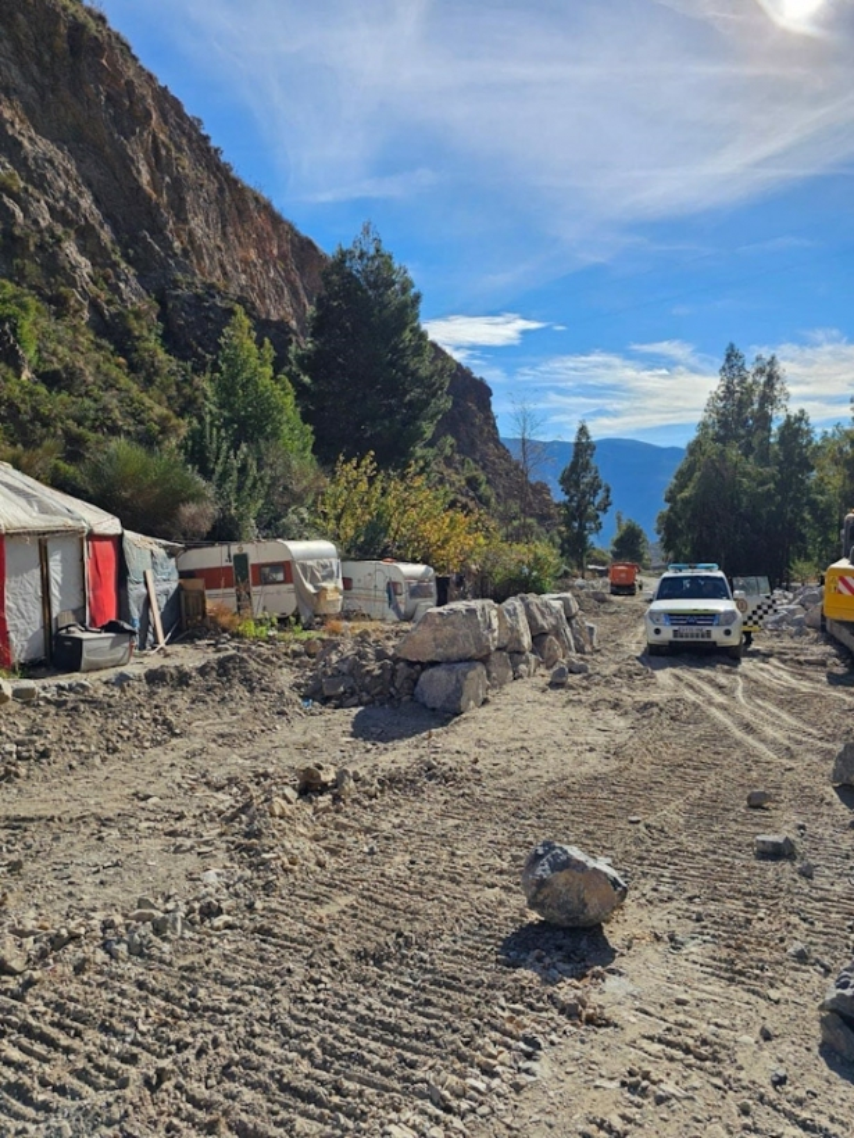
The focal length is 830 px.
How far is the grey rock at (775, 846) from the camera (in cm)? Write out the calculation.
Opposite edges: (754, 847), (796, 847)
Real span ≈ 29.5 cm
Apparent span = 796 - 754 = 42 px
Depth = focal length × real span / apparent span = 830 × 29.5 / 42 = 583.0 cm
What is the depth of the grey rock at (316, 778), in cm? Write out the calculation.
Opposite edges: (296, 778), (336, 778)
Real span ≈ 36.6 cm
Apparent span = 336 - 296 = 40 px
Depth = focal length × real span / apparent span = 830 × 36.6 / 40 = 759.5 cm
